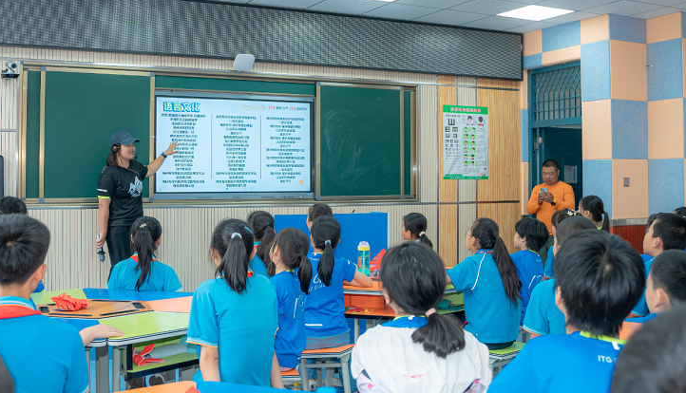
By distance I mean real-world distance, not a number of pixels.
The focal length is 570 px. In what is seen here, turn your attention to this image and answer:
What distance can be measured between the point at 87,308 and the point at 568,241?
2.51 meters

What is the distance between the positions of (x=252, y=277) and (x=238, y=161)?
396 cm

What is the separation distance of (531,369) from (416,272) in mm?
519

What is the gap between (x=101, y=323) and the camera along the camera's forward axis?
2686 mm

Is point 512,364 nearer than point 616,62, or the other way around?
point 512,364

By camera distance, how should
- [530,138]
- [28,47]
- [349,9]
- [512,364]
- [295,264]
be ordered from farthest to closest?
[530,138], [349,9], [28,47], [295,264], [512,364]

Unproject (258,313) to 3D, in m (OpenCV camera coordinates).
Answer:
(-0.34, 0.48, 2.33)

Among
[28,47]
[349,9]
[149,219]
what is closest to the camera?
[149,219]

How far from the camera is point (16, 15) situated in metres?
5.18

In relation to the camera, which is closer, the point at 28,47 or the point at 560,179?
the point at 28,47

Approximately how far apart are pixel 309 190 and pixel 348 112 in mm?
1017

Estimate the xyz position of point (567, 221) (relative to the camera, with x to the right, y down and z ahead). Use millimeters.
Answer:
(1225, 137, 3148)

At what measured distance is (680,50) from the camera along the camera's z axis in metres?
6.49

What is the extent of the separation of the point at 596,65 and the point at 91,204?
569 centimetres

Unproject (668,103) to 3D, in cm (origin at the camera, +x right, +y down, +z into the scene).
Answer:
(374, -106, 663)

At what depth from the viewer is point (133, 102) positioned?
5716 millimetres

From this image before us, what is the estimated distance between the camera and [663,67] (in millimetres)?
6658

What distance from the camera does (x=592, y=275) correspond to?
1.40 m

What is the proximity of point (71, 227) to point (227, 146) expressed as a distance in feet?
5.68

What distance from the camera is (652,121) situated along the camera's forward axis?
22.2ft

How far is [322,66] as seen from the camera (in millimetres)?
6540

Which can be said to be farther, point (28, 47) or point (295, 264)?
point (28, 47)

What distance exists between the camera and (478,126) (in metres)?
7.34
